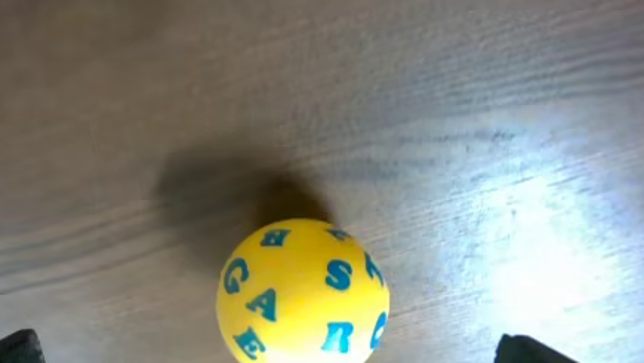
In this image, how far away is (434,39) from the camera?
0.619 feet

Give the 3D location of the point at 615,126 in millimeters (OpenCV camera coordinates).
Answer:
(122, -23, 213)

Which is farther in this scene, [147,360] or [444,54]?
[147,360]

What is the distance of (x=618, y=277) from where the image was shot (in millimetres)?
246

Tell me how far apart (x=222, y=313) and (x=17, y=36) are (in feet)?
0.425

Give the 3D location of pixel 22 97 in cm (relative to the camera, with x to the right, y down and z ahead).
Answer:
(-11.8, -3.3, 17.8)

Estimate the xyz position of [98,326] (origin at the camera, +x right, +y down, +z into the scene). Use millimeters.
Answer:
(-110, 71, 226)

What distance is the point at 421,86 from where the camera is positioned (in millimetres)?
196

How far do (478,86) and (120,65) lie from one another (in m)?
0.142

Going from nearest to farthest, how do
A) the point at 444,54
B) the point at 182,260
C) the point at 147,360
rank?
the point at 444,54 < the point at 182,260 < the point at 147,360

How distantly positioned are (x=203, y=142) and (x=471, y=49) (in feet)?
0.368

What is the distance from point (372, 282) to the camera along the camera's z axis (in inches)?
6.87

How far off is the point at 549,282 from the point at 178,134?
188 millimetres

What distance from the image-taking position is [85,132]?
187 mm

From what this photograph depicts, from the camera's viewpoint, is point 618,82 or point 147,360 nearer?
point 618,82

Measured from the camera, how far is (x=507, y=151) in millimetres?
212

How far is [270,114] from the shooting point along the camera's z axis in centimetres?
19.3

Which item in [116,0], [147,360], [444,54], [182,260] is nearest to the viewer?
[116,0]

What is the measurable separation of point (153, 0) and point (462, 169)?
14.3 centimetres

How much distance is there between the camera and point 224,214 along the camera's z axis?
0.209 meters

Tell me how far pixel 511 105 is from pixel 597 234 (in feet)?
0.264

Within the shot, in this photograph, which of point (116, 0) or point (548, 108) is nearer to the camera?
point (116, 0)

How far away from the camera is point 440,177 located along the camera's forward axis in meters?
0.213
